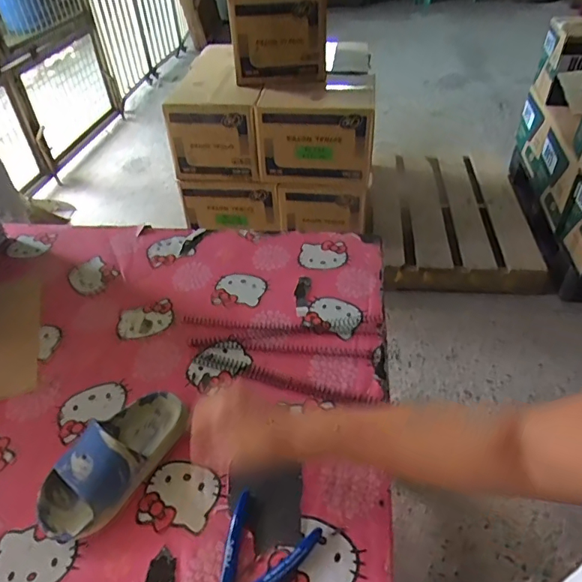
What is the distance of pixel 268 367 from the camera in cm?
62.0

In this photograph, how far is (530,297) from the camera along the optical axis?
186.4cm

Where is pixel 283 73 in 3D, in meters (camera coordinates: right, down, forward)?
(-0.029, -0.797, 1.776)

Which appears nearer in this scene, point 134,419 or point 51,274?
point 134,419

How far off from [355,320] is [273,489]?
263 mm

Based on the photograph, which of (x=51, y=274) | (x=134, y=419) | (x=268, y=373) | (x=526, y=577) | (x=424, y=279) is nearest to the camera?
(x=134, y=419)

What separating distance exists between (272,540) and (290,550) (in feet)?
0.069

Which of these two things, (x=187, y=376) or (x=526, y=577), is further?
(x=526, y=577)

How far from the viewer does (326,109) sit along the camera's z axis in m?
1.704

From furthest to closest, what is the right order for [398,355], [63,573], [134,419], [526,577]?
[398,355] → [526,577] → [134,419] → [63,573]

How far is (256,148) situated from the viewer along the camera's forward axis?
179.6 cm

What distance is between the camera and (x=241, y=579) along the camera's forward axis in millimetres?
438

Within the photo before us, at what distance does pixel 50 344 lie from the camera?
2.205ft

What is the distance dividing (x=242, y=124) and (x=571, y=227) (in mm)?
1292

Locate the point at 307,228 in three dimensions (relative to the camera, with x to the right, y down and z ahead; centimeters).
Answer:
(6.6, -25.4, 196.5)

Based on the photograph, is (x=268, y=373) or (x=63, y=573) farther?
(x=268, y=373)

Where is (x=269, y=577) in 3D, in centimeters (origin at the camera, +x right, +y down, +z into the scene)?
(-1.9, 25.6, 43.2)

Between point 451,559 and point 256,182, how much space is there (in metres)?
1.393

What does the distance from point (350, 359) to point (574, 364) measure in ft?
4.369

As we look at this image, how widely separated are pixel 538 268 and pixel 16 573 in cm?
183.6

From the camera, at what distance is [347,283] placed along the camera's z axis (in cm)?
73.2

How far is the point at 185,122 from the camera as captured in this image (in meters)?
1.775

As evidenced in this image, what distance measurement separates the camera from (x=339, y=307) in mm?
696
